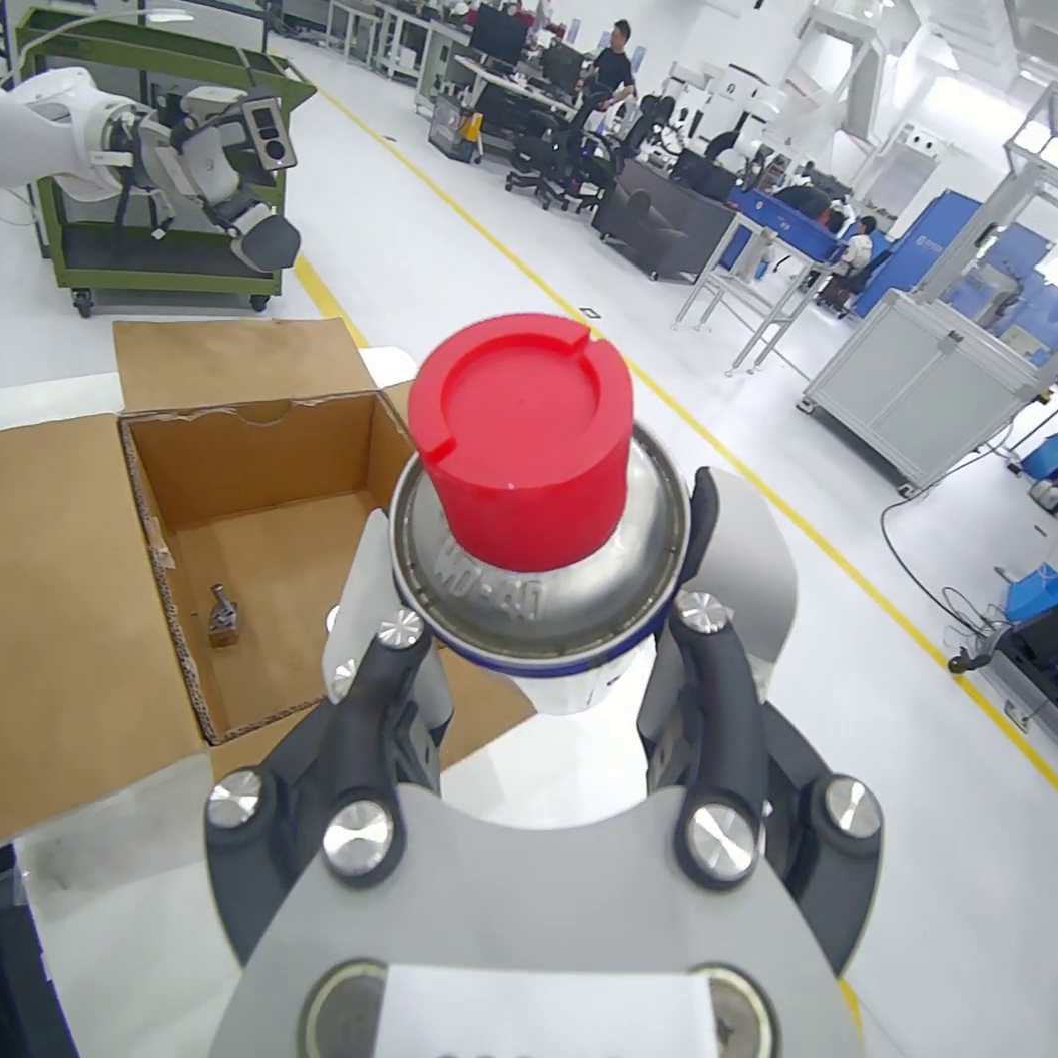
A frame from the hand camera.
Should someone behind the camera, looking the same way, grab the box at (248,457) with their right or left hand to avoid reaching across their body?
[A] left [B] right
[A]
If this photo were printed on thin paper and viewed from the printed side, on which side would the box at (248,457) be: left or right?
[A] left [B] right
[A]
